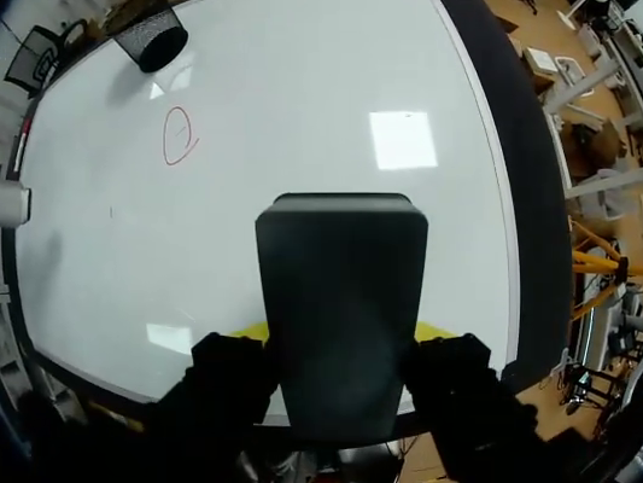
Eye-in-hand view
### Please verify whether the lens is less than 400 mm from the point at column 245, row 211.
Yes.

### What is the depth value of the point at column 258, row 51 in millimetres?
222 mm.

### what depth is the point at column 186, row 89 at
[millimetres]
223 mm.

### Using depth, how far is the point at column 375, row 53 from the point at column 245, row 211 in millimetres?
220 mm.

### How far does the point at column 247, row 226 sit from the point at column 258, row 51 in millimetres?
200 mm.

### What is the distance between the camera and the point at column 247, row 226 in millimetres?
220 mm.

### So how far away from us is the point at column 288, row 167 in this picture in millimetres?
220 mm.

